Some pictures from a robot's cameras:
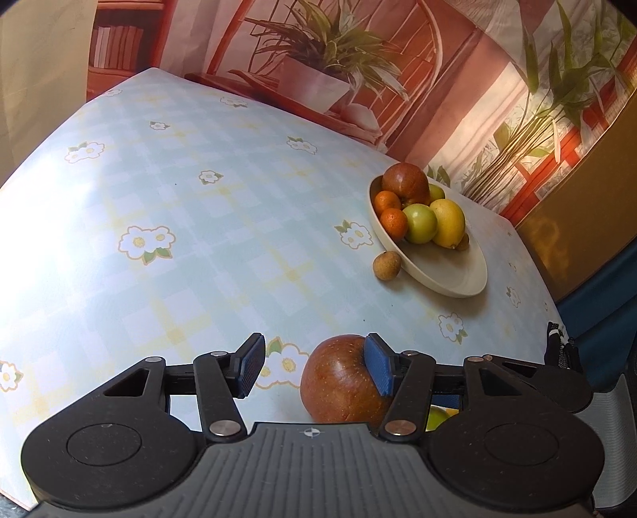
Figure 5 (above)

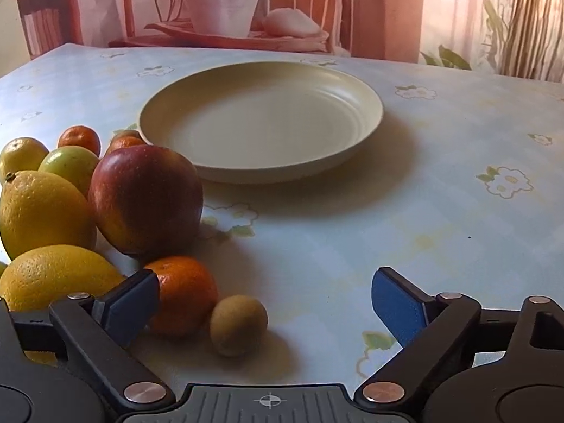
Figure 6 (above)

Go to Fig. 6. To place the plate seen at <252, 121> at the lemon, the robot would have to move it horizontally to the left in the image.
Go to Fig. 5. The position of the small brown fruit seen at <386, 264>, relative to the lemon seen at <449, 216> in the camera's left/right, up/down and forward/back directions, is 3.9 inches left, 2.4 inches down and 2.3 inches back.
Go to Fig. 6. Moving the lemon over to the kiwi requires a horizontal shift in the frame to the right.
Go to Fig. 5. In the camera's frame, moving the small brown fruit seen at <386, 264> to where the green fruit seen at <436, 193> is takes 4.0 inches right, 3.9 inches up and 3.9 inches forward.
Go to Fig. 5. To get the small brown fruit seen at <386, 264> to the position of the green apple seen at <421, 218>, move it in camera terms 2.0 inches right, 2.1 inches up and 1.5 inches forward.
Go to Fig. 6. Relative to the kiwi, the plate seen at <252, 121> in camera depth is farther.
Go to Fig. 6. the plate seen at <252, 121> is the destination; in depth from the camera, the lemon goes farther
